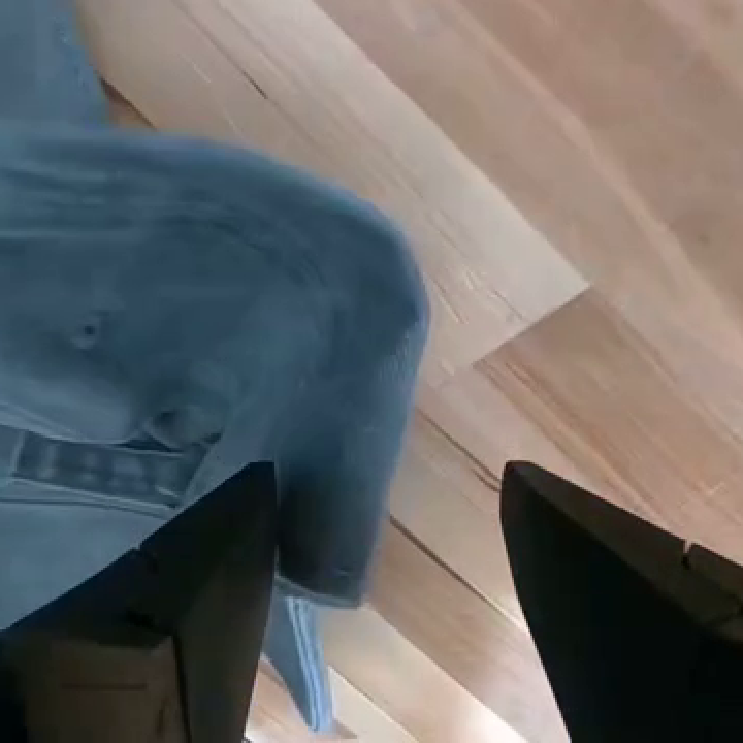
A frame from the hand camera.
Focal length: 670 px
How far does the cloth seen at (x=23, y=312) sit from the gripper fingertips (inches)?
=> Close to 4 inches.
